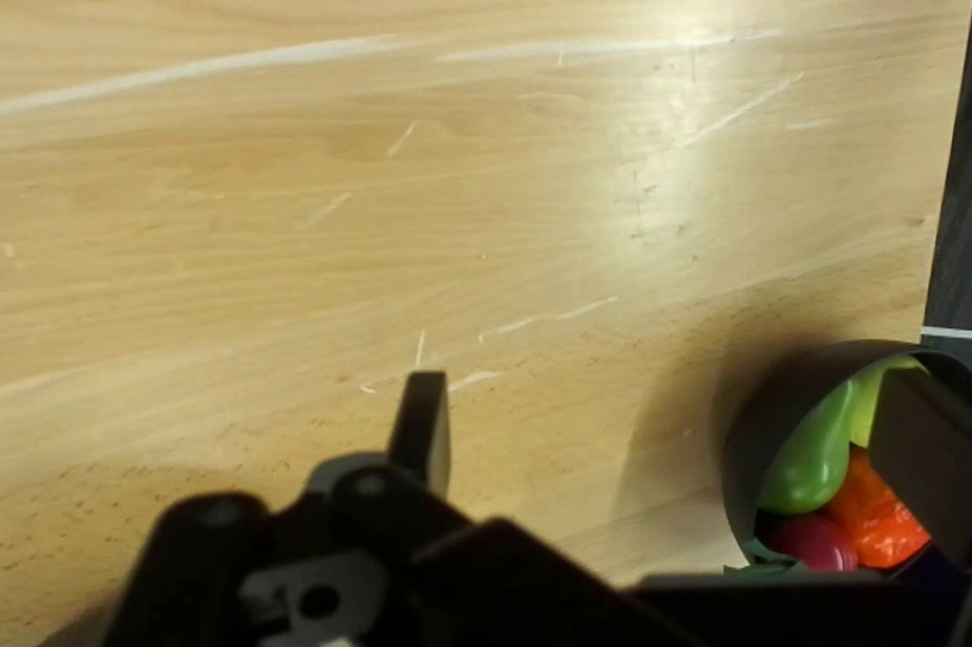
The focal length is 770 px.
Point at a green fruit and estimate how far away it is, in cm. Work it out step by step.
Position in the image: (806, 473)
Edges: (778, 514), (850, 409)
Size in pixels = sqrt((850 - 778)^2 + (514 - 409)^2) = 127 px
True size: about 7.2 cm
Distance from the camera = focal length * true size / size in pixels = 770 * 7.2 / 127 = 43.7 cm
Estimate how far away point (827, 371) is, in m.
0.418
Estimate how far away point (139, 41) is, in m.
0.276
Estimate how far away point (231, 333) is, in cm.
33.0
